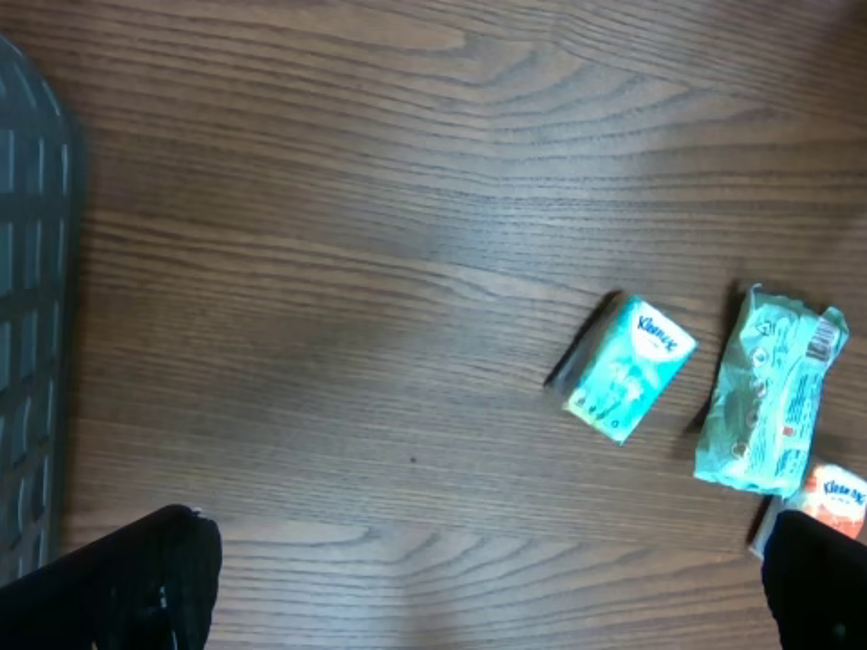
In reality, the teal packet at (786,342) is 6.1 cm wide.
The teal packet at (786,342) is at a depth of 34.3 cm.
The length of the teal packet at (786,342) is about 11.5 cm.
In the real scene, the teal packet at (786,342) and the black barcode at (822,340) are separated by 2.6 cm, point to point.
